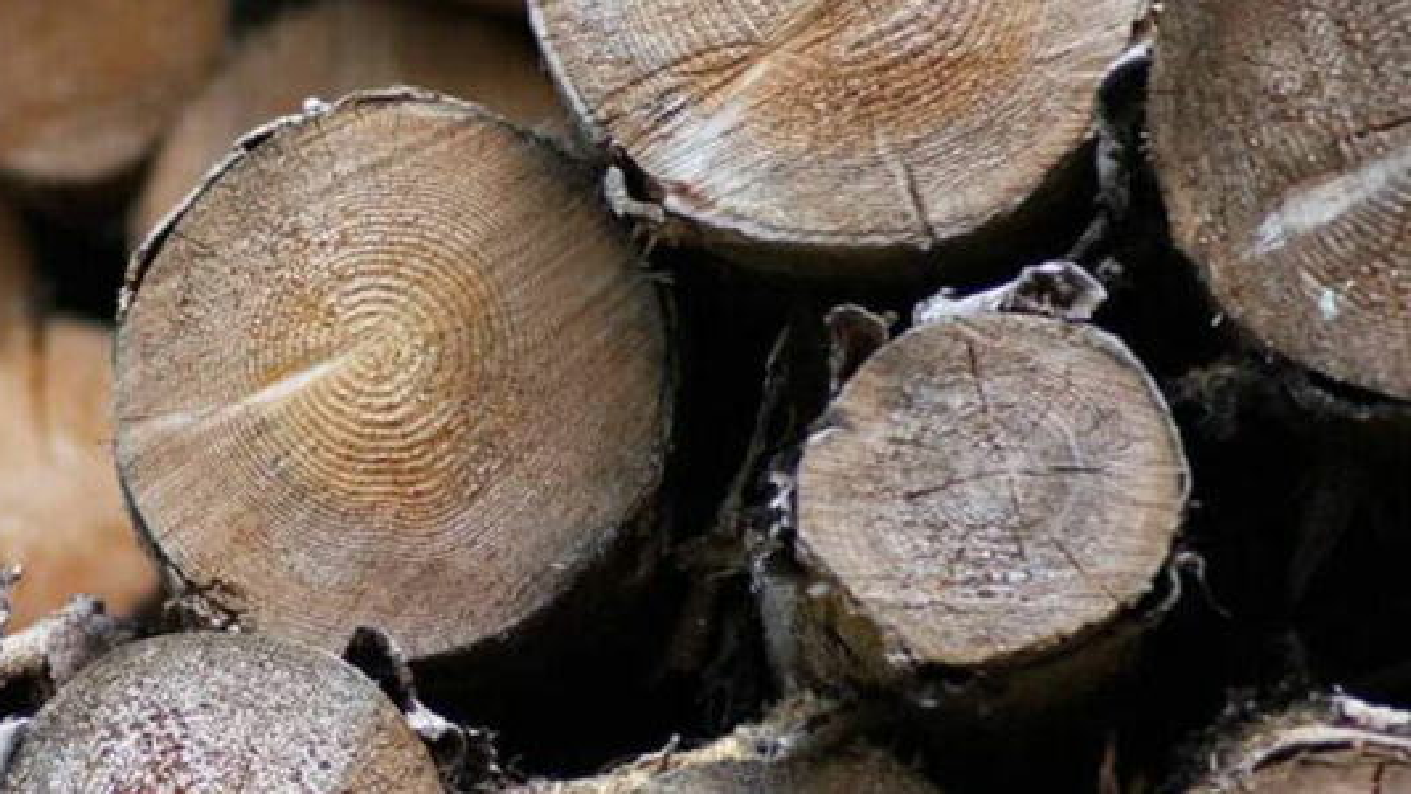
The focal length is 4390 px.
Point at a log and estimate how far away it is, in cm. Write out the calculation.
Location: (393, 379)
Endpoints: (144, 522), (626, 236)
Apparent size = sqrt((626 - 144)^2 + (522 - 236)^2) = 560 px
Actual size ≈ 22.0 cm
Depth = focal length * actual size / apparent size = 4390 * 22.0 / 560 = 172.5 cm
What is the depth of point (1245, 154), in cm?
158.7
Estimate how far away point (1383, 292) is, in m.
1.563
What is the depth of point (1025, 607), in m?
1.527
